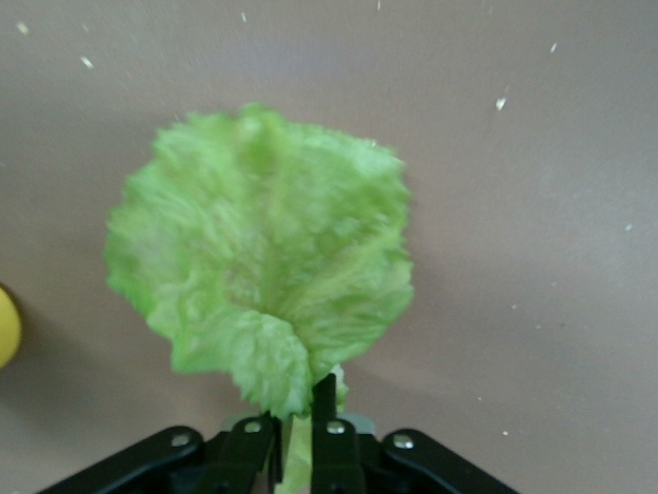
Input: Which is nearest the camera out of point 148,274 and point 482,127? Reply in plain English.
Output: Between point 482,127 and point 148,274, the nearer to the camera turns out to be point 148,274.
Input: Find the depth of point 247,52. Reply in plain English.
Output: In camera coordinates, point 247,52 has a depth of 15.8 cm.
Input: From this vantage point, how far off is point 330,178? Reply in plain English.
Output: In this image, the depth of point 330,178 is roughly 14.5 cm.
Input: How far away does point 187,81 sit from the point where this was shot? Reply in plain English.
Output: Along the camera's viewing axis, point 187,81 is 16.0 cm out.
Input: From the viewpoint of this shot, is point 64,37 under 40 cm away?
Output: Yep.
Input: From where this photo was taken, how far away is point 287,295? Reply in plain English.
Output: The estimated depth of point 287,295 from the camera is 14.1 cm.
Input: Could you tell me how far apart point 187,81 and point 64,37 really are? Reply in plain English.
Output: Measured in 3D, the distance from point 187,81 to point 64,37 is 4.9 cm.
